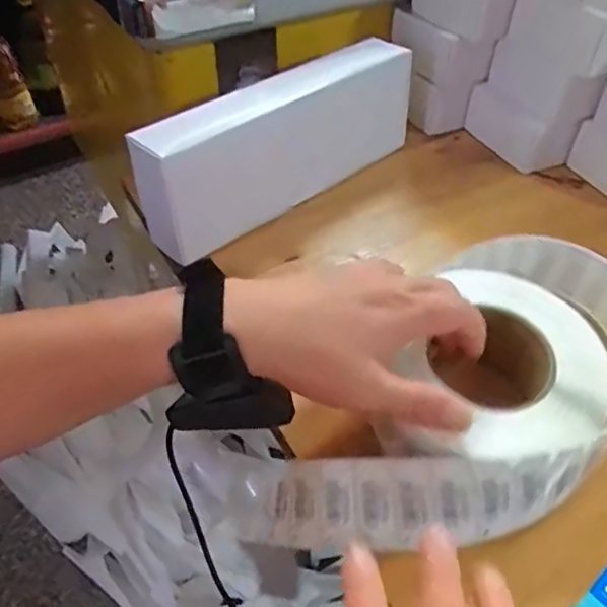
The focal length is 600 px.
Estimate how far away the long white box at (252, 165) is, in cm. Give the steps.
Endpoints: (139, 203), (408, 92)
True span ≈ 25.3 cm
Span in pixels = √((408 − 139)² + (203 − 92)²) = 291 px
Depth = focal length × true span ÷ span in pixels = 600 × 25.3 ÷ 291 = 52.2 cm
